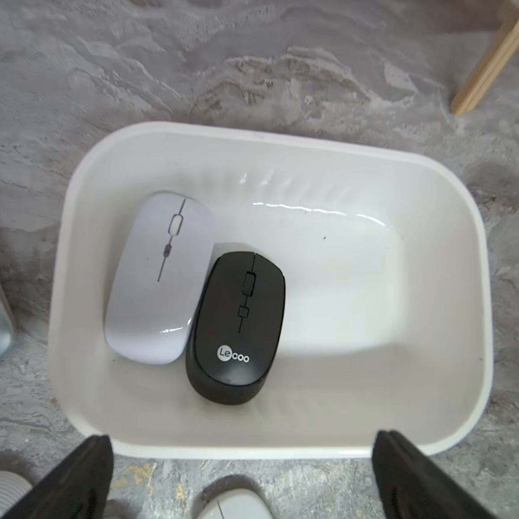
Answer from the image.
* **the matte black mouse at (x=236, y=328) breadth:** 57 mm
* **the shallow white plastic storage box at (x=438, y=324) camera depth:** 205 mm
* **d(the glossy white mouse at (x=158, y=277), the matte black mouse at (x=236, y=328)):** 58 mm
